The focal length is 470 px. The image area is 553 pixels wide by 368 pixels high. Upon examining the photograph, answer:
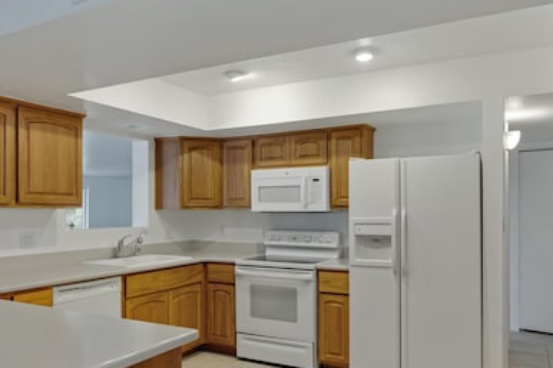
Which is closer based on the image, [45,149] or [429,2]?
[429,2]

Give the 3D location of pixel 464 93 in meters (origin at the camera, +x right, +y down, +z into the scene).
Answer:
(1.27, -0.60, 3.31)

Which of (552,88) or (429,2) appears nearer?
(429,2)

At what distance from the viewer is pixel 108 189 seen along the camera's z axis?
1051 centimetres

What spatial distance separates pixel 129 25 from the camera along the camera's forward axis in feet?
6.30

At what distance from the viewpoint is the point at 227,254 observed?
467cm

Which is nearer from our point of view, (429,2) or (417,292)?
(429,2)

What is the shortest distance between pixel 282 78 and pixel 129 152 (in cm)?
385

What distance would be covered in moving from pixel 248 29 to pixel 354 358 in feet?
8.29

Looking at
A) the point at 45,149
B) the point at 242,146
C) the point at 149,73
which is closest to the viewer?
the point at 149,73

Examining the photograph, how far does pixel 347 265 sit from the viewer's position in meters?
3.75

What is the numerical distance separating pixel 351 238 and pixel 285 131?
4.01 feet

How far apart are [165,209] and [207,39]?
9.28 ft

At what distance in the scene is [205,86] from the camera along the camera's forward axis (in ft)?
13.0

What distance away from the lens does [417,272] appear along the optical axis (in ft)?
10.7

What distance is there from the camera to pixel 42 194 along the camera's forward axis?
10.3ft

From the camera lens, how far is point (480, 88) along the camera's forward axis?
326cm

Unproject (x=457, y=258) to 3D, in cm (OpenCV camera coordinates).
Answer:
(121, 50, 317)

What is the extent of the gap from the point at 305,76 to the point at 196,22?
192 centimetres

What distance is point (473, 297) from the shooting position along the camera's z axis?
312 cm

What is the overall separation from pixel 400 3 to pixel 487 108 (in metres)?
1.73

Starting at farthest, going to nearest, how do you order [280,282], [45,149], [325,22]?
[280,282]
[45,149]
[325,22]

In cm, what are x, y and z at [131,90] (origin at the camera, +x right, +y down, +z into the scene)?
(-109, -69, 348)
